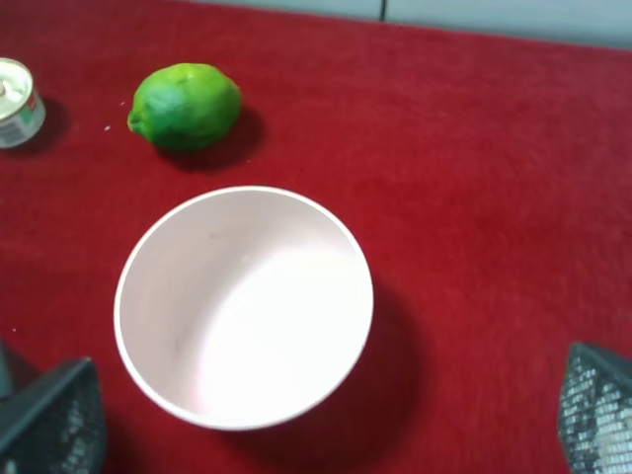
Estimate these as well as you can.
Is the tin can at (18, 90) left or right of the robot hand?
left

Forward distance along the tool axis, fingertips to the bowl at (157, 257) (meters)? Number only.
0.248

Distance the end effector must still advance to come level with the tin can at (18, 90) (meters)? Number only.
0.372

